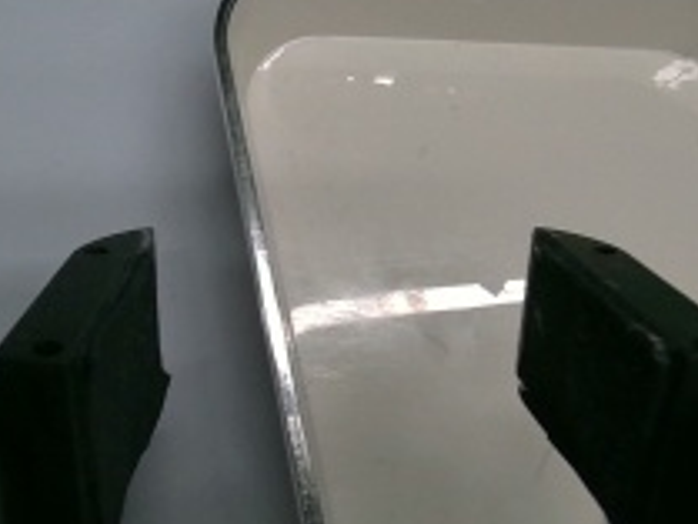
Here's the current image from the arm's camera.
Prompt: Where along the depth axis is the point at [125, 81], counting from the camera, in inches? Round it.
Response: It's roughly 5 in from the lens.

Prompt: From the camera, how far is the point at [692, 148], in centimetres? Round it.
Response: 18 cm or so.

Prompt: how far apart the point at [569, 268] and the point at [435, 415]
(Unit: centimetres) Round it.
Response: I get 4 cm.

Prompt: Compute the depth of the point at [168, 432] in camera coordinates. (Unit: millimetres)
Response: About 110 mm.

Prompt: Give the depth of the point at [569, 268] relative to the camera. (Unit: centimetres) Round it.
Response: It's 9 cm away.

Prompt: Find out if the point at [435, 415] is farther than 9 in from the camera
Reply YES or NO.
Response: NO

